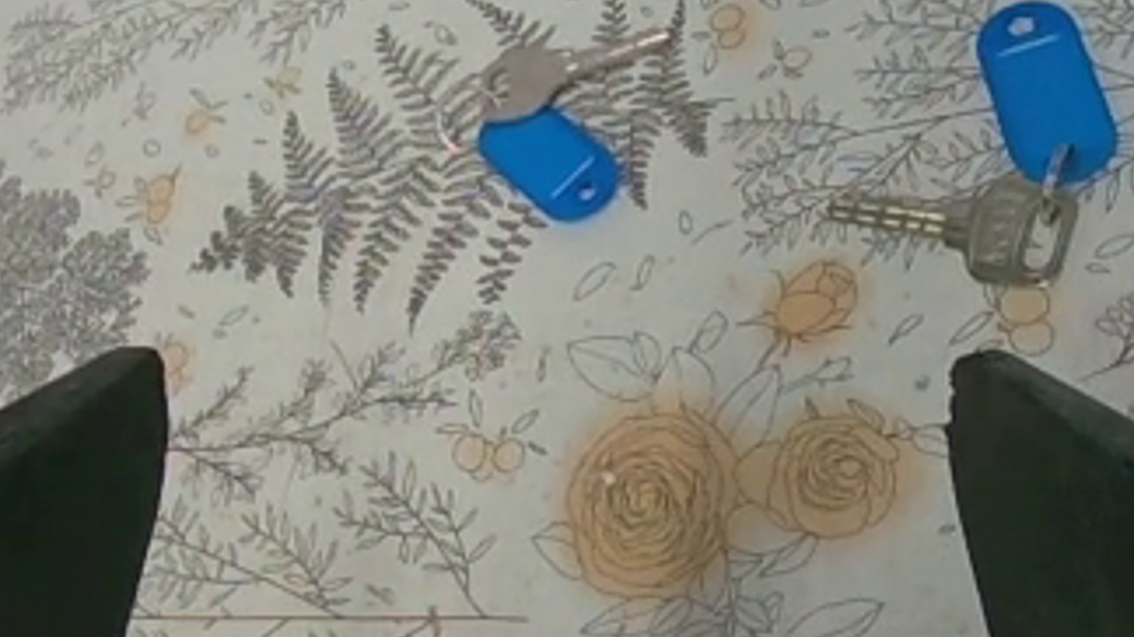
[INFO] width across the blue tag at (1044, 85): 21 mm
